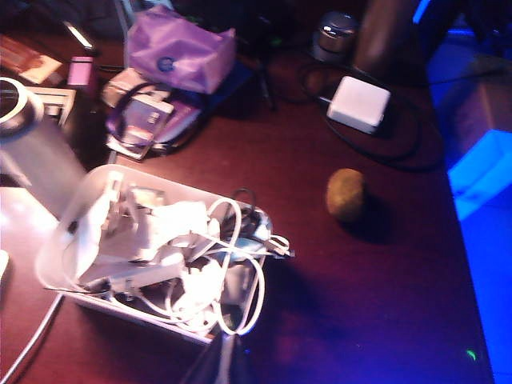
Q1. Should the hand be moved left or right to match up with the kiwi at column 346, row 194? Tell me briefly.
A1. Confirmed: right.

Q2. Should the end effector go left or right so it's aligned with the box at column 59, row 240? Tell me briefly.
A2. Left for the box at column 59, row 240.

Q3. Is the kiwi at column 346, row 194 beyond where the jaws end up after a 200 millimetres advance along their pointing direction? (Y/N)
A3. Y

Q4. i need the depth for the box at column 59, row 240
Roughly is fine. Tell me briefly.
A4. Somewhere near 398 millimetres.

